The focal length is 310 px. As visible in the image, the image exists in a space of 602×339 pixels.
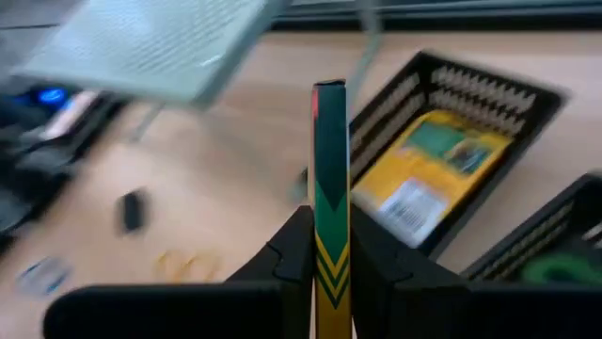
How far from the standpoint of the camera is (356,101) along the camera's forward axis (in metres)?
0.332

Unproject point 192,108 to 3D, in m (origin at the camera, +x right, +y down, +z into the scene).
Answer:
(-0.064, -0.036, 0.182)

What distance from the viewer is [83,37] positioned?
1.028 feet

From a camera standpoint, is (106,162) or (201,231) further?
(106,162)

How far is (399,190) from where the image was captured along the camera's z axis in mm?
248

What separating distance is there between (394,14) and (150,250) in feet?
1.265

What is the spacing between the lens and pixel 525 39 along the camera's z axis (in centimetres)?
28.8

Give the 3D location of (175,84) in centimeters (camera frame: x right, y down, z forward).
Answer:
(-7.8, -5.3, 19.1)

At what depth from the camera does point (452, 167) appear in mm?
241

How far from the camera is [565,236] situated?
196 mm

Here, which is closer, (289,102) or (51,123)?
(289,102)

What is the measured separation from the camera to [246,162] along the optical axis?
34.8 centimetres

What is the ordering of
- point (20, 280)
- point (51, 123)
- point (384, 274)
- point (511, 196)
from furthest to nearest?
1. point (51, 123)
2. point (20, 280)
3. point (511, 196)
4. point (384, 274)

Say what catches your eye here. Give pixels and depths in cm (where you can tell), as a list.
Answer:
- yellow-green crayon box [328,197]: 7.8 cm
- black mesh tray [471,122]

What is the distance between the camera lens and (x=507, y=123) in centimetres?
23.4

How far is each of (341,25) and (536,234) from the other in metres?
0.324

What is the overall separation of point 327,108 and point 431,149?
20.3 cm

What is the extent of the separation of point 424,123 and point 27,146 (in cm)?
55.8
